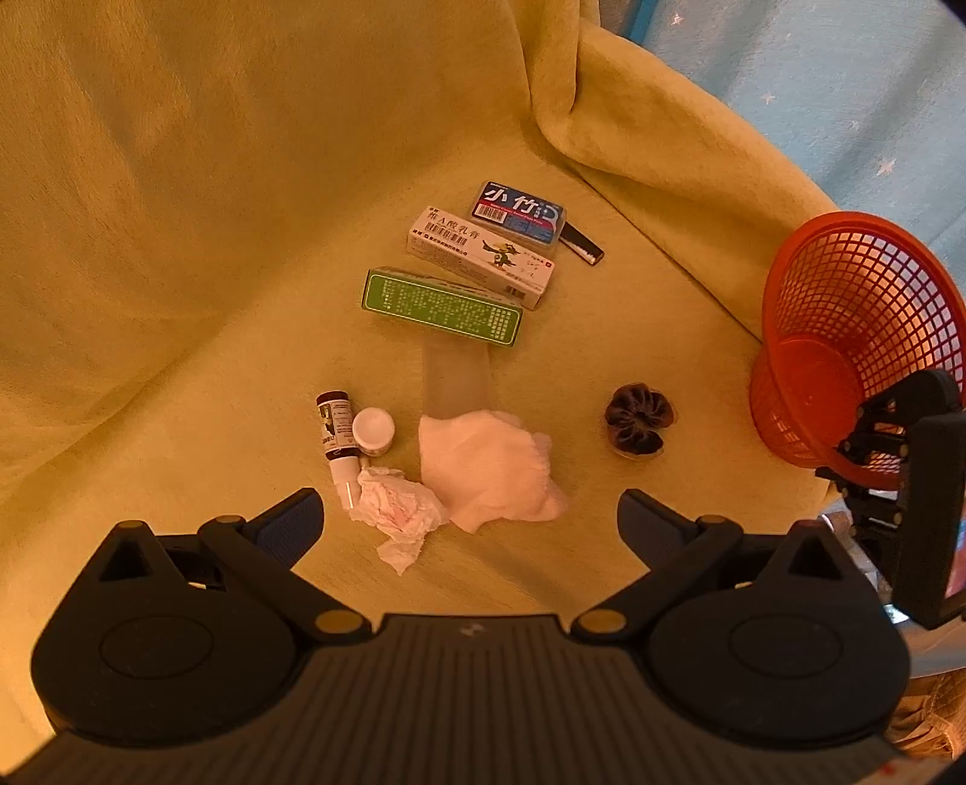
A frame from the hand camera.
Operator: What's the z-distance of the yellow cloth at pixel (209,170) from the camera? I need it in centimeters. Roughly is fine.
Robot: 21 centimeters
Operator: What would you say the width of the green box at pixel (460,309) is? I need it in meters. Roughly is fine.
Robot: 0.03 meters
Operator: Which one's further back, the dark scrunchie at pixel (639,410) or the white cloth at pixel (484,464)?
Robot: the dark scrunchie
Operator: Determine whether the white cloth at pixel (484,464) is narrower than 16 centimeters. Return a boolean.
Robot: true
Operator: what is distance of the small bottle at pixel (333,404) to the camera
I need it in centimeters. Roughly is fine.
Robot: 30 centimeters
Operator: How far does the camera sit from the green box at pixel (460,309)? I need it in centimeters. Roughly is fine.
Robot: 31 centimeters
